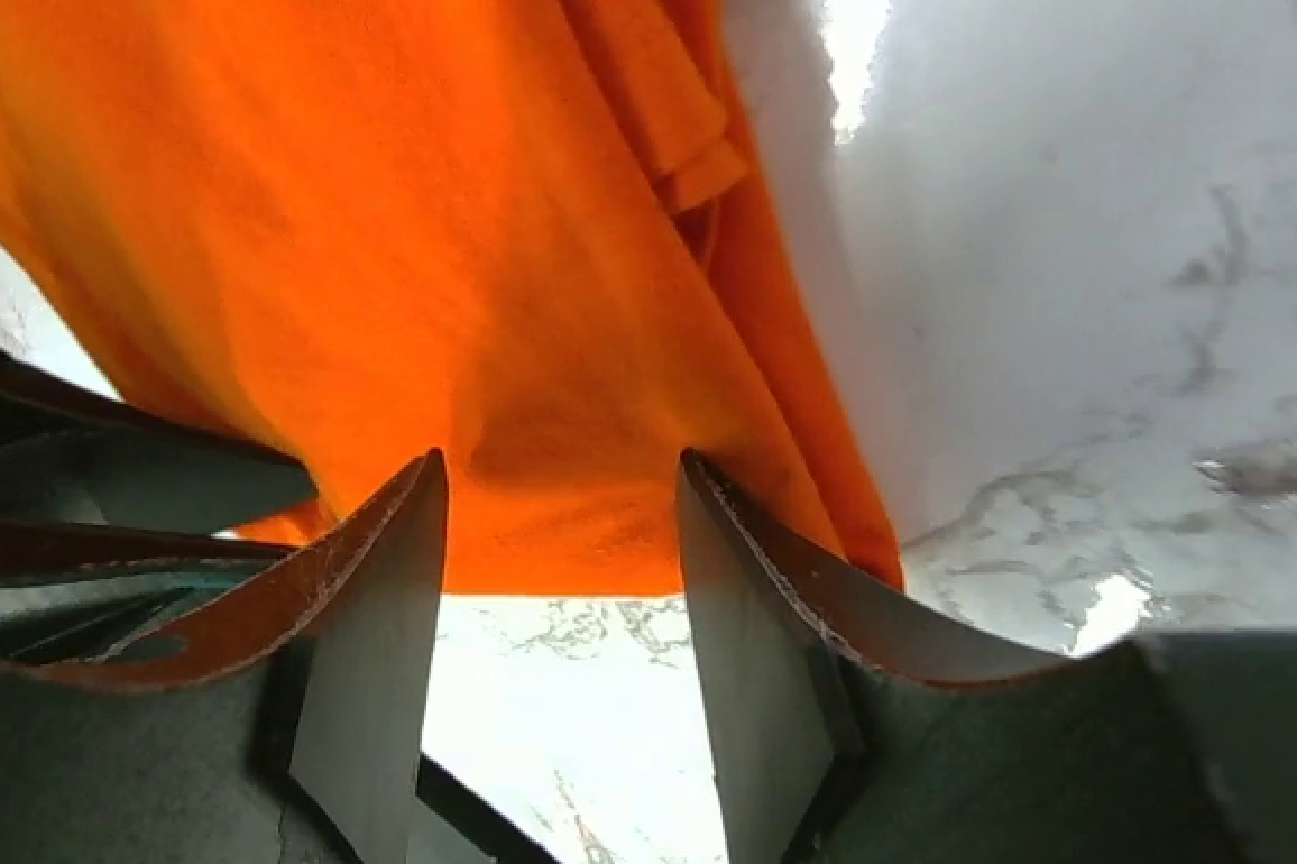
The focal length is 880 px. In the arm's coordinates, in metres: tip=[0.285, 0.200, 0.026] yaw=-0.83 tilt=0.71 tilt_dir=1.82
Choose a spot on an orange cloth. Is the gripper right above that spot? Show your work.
Orange cloth: pixel (346, 120)
Spot straight below the gripper: (597, 453)
Gap right in the picture: about -0.048 m
Gap up in the picture: about 0.052 m
Picture right, in the arm's axes = (cos(yaw), sin(yaw)) = (cos(-0.83), sin(-0.83)) = (0.675, -0.738)
Picture up, in the arm's axes = (-sin(yaw), cos(yaw)) = (0.738, 0.675)
Move = gap right * picture right + gap up * picture up = -0.048 * (0.675, -0.738) + 0.052 * (0.738, 0.675) = (0.006, 0.071) m
Goal = tip + move = (0.285, 0.200) + (0.006, 0.071) = (0.291, 0.271) m
Distance to move = sqrt(0.006^2 + 0.071^2) = 0.071 m
Lined up (within 0.02 m)? 0.071 >= 0.02, so no
